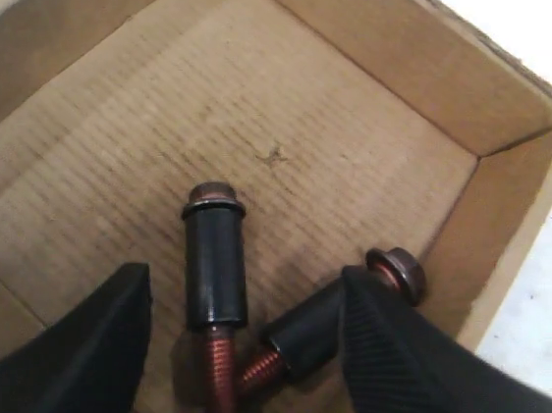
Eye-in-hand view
camera to the cardboard box seen at [134, 74] distance pls 17.7 cm.
how long the copper-coloured threaded bolt seen at [267, 368] is? 1.4 cm.
In this picture, how far from the camera is the copper-coloured threaded bolt seen at [267, 368]? 13.6 cm.
